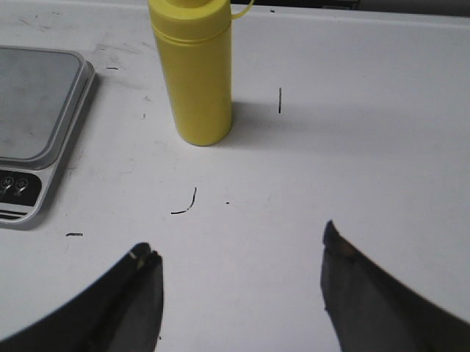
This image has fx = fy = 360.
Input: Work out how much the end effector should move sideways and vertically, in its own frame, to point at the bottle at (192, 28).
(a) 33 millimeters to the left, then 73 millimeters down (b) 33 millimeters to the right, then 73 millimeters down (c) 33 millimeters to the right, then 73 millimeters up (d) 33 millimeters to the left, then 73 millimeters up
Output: (d) 33 millimeters to the left, then 73 millimeters up
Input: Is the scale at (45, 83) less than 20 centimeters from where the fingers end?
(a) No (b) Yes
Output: (a) No
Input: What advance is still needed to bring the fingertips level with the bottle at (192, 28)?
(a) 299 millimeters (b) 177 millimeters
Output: (b) 177 millimeters
